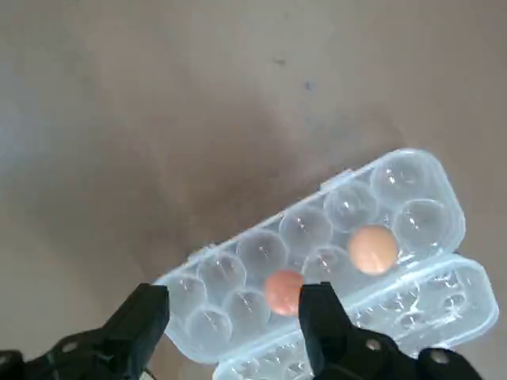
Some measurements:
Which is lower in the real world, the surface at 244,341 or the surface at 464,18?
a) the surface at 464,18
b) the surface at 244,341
a
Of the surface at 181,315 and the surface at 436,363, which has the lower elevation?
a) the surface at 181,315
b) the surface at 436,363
a
